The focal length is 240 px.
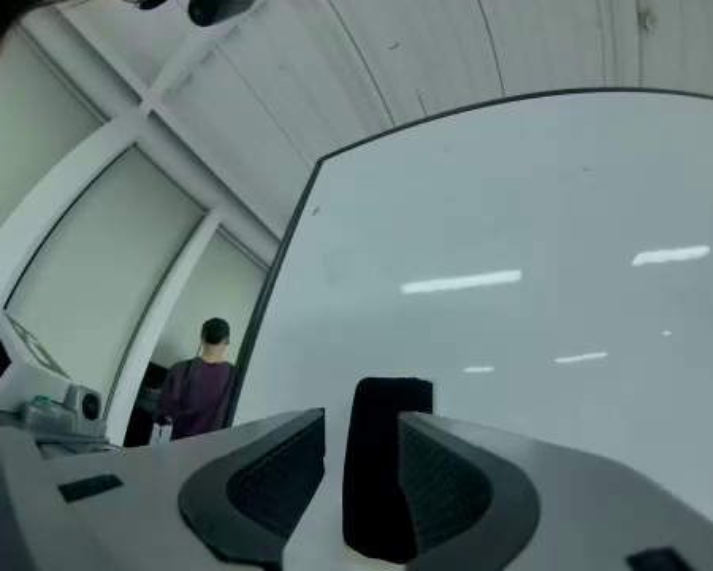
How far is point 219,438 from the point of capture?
6.6 centimetres

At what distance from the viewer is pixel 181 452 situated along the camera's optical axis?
0.168 ft

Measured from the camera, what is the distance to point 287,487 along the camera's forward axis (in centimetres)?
7.1

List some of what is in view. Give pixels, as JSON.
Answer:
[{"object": "whiteboard", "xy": [560, 284]}, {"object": "eraser", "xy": [387, 470]}]

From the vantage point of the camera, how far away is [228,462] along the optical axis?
5.2cm

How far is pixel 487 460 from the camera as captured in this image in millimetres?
53

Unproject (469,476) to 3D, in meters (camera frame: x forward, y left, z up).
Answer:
(0.052, -0.032, -0.053)

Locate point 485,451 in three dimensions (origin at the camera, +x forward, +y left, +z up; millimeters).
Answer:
(57, -39, -49)

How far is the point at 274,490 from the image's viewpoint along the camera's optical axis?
6.4 centimetres

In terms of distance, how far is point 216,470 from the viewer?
4.7cm

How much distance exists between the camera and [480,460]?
53mm
